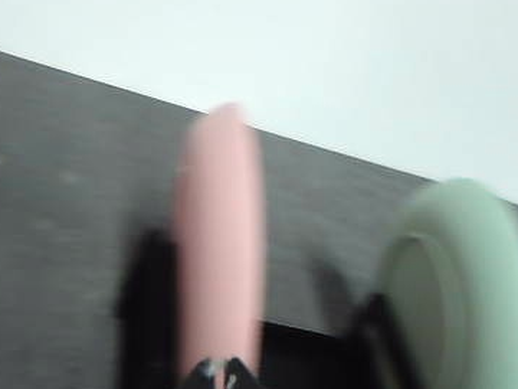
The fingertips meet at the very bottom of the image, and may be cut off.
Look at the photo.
Prompt: How far sideways must you move the gripper to be aligned with the pale green plate at (459, 274) (m)? A rough figure will do. Digits only. Count left as positive.
Response: -0.14

Prompt: Question for the scene: gripper goes 0.4 m ahead in its facing direction — is the pale green plate at (459, 274) still beyond it? (yes/no)
Response: no

